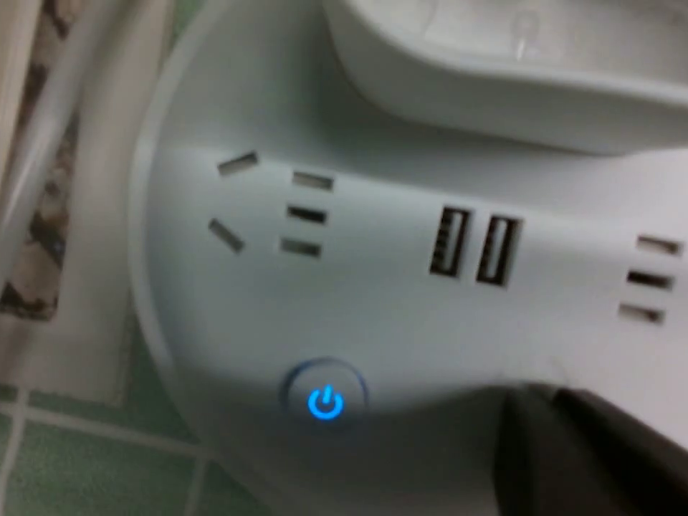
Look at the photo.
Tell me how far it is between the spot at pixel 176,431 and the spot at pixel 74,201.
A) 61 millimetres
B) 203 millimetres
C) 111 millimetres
A
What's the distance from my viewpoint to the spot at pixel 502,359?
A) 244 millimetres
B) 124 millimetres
B
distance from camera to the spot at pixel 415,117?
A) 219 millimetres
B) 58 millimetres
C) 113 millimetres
C
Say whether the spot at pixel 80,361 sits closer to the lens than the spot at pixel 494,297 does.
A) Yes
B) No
B
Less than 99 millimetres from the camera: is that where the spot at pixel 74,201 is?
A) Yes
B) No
B
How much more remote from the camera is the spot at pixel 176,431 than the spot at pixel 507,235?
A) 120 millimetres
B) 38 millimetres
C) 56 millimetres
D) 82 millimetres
B
